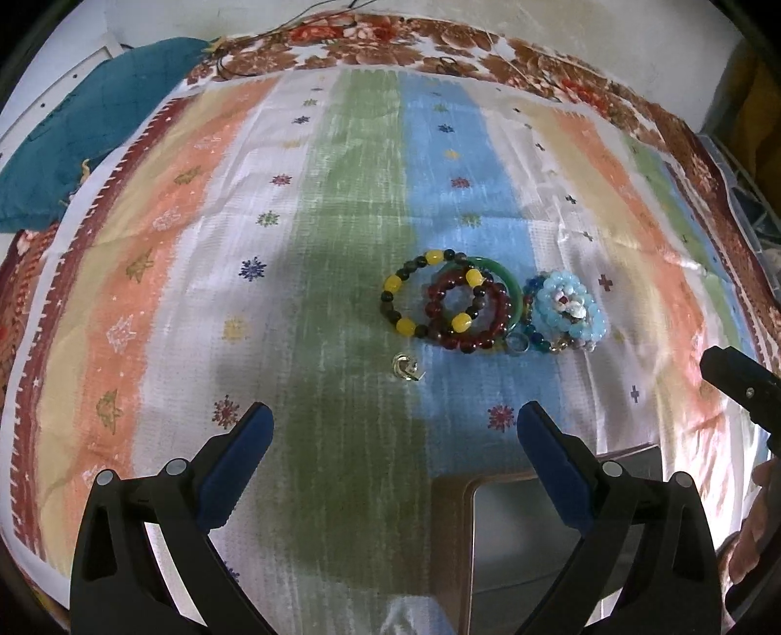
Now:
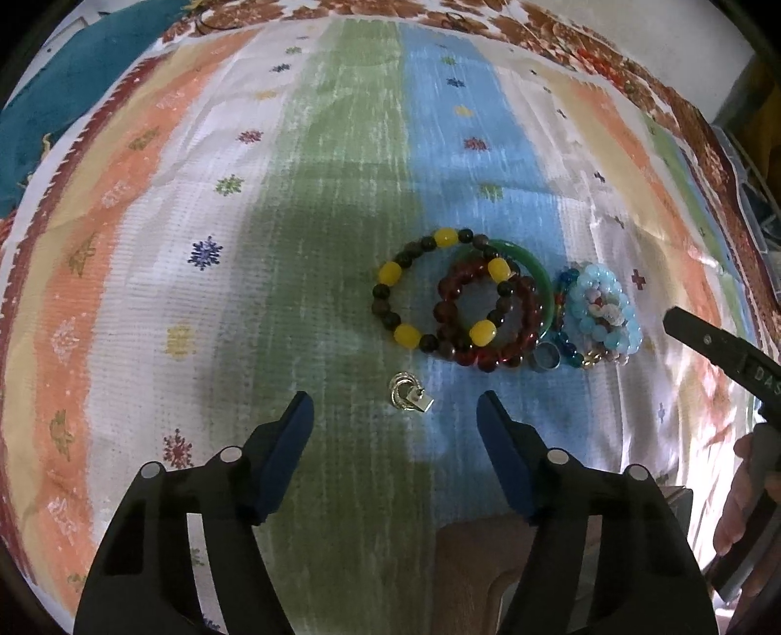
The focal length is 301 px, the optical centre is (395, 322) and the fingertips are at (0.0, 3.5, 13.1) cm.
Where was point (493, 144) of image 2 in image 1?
[475, 181]
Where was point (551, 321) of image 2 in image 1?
[520, 316]
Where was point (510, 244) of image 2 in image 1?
[486, 260]
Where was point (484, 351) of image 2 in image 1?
[464, 337]
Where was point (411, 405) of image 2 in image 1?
[409, 375]
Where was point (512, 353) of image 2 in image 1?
[486, 339]
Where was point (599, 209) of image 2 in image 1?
[568, 227]
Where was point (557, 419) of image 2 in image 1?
[531, 394]
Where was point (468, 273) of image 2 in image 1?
[450, 281]
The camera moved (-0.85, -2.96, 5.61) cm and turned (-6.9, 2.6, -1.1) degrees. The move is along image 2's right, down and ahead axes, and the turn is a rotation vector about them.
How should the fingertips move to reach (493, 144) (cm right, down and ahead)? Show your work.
In image 1: (475, 181)
Lens distortion: too large to triangulate
Estimated depth ≈ 21.8 cm
Right of the camera ≈ 8.5 cm
Down from the camera ≈ -15.4 cm
Offset = (right, down, depth) − fingertips = (8.5, -15.4, 21.8) − (0.0, 3.5, 13.1) = (8.5, -18.9, 8.7) cm
Would closing now pinch that exact spot? no
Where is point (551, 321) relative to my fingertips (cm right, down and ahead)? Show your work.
In image 1: (520, 316)
Lens distortion: too large to triangulate
Estimated depth ≈ 17.0 cm
Right of the camera ≈ 9.8 cm
Down from the camera ≈ -0.1 cm
Offset = (right, down, depth) − fingertips = (9.8, -0.1, 17.0) − (0.0, 3.5, 13.1) = (9.8, -3.6, 3.9) cm
Would closing now pinch that exact spot? no
